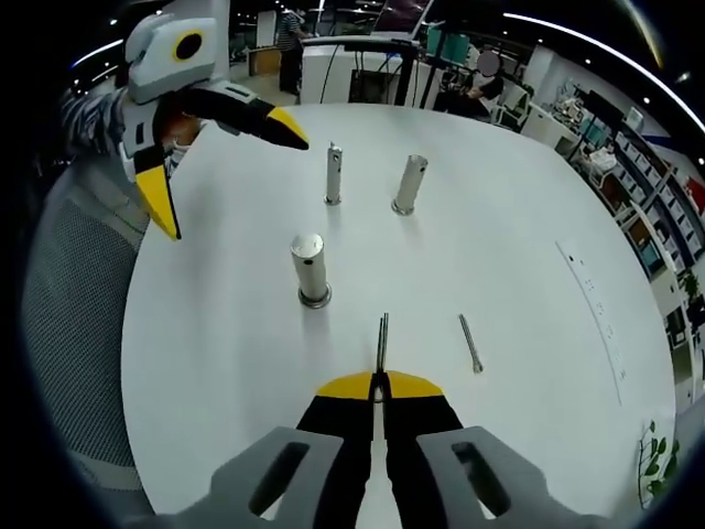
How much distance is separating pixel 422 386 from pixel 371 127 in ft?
1.363

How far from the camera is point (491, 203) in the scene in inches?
11.52

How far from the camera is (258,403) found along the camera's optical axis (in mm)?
132

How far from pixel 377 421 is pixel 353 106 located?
0.555 meters

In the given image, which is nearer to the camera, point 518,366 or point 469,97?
point 518,366

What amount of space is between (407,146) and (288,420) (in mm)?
394

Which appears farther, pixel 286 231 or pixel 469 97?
pixel 469 97

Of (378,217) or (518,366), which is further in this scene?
(378,217)

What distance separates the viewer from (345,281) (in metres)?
0.195

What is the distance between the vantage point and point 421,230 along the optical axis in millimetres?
238

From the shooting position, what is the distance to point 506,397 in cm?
15.3

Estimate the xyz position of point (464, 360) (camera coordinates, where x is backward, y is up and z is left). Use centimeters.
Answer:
(-16.9, -7.5, -7.9)

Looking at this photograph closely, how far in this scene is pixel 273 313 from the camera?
0.171 meters

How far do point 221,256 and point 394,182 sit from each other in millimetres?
217

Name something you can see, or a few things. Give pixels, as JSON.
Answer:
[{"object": "cotter pin", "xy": [381, 336]}]

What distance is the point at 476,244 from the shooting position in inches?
9.49

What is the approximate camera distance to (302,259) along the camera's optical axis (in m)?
0.127

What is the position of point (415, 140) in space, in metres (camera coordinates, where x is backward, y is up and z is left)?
(-0.361, 0.227, -0.086)
